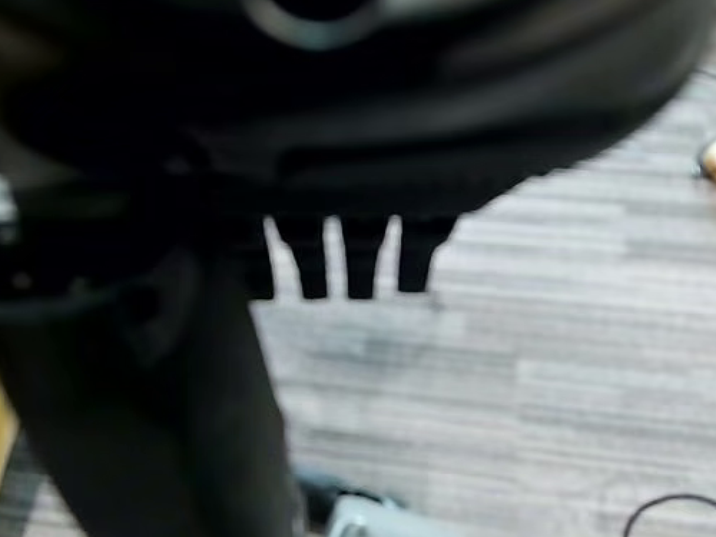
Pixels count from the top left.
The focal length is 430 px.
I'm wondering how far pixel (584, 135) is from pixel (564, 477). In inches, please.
My estimate is 22.8 in.
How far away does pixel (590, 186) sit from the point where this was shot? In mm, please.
I'd estimate 718 mm.
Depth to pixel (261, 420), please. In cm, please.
It's about 7.9 cm away.
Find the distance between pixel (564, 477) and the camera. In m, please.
Depth: 0.515 m.
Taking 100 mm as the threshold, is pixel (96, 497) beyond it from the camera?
No.
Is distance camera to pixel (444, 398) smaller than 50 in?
Yes.
